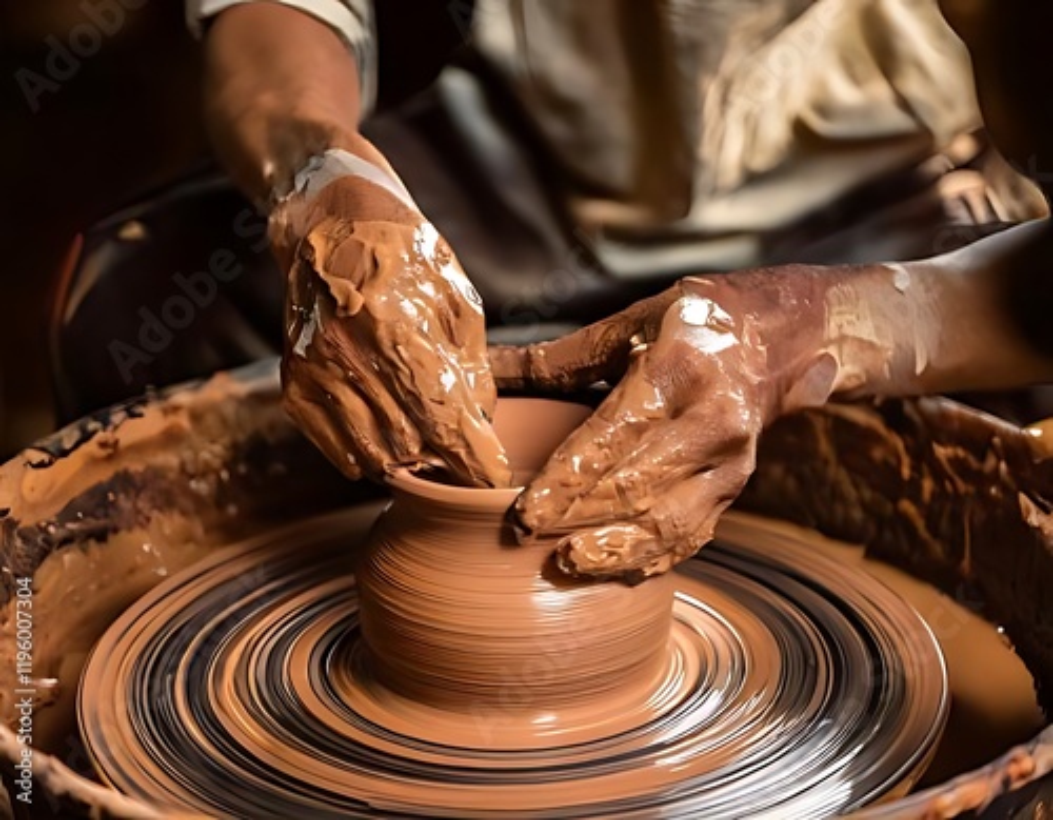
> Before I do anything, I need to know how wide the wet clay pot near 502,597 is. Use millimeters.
110 mm
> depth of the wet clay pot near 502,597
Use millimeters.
778 mm
